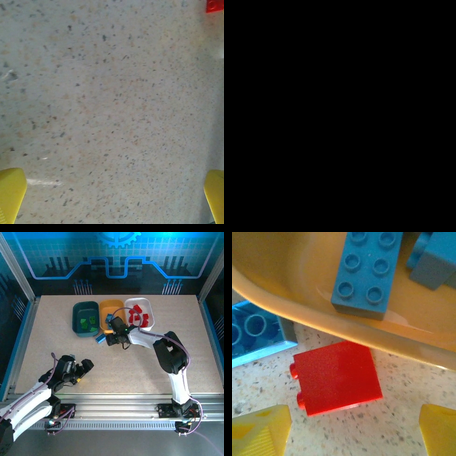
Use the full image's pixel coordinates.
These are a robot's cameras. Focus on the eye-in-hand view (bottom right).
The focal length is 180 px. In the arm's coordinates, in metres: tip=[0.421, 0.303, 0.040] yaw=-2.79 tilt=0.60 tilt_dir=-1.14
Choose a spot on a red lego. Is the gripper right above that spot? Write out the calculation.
Red lego: pixel (337, 376)
Spot straight below the gripper: (356, 404)
Gap right in the picture ≈ -0.008 m
Gap up in the picture ≈ 0.019 m
Picture right, in the arm's axes = (cos(yaw), sin(yaw)) = (cos(-2.79), sin(-2.79)) = (-0.939, -0.344)
Picture up, in the arm's axes = (-sin(yaw), cos(yaw)) = (0.344, -0.939)
Move = gap right · picture right + gap up · picture up = -0.008 · (-0.939, -0.344) + 0.019 · (0.344, -0.939) = (0.014, -0.015) m
New position = tip + move = (0.421, 0.303) + (0.014, -0.015) = (0.435, 0.288) m
Length of the move = √(0.014² + (-0.015)²) = 0.021 m
Lined up (within 0.02 m)? 0.021 ≥ 0.02, so no
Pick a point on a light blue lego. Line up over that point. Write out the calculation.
Light blue lego: pixel (239, 341)
Spot straight below the gripper: (356, 404)
Gap right in the picture ≈ -0.066 m
Gap up in the picture ≈ 0.038 m
Picture right, in the arm's axes = (cos(yaw), sin(yaw)) = (cos(-2.79), sin(-2.79)) = (-0.939, -0.344)
Picture up, in the arm's axes = (-sin(yaw), cos(yaw)) = (0.344, -0.939)
Move = gap right · picture right + gap up · picture up = -0.066 · (-0.939, -0.344) + 0.038 · (0.344, -0.939) = (0.075, -0.013) m
New position = tip + move = (0.421, 0.303) + (0.075, -0.013) = (0.496, 0.290) m
Length of the move = √(0.075² + (-0.013)²) = 0.076 m
Lined up before moving (within 0.02 m)? 0.076 ≥ 0.02, so no
